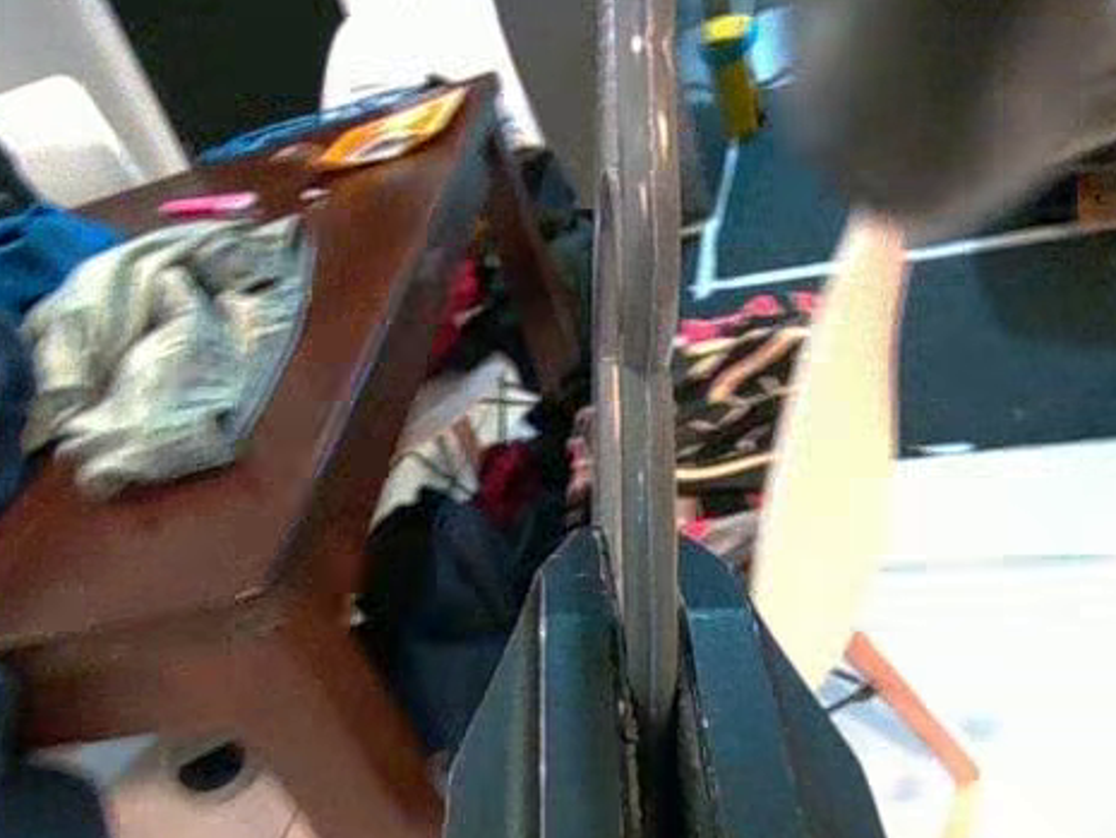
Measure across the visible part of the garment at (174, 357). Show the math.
Actual size ~ 12.5 cm
Edge pixels: (37, 361), (286, 355)
Size in the image = sqrt((286 - 37)**2 + (361 - 355)**2) = 249 px
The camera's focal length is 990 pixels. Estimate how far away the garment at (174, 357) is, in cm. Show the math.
Depth = focal length * actual size / size in the image = 990 * 12.5 / 249 = 49.7 cm
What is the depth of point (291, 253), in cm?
60.1
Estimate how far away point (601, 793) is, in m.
0.068
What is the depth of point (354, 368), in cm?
44.3
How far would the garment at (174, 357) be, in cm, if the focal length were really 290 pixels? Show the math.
Depth = focal length * actual size / size in the image = 290 * 12.5 / 249 = 14.6 cm
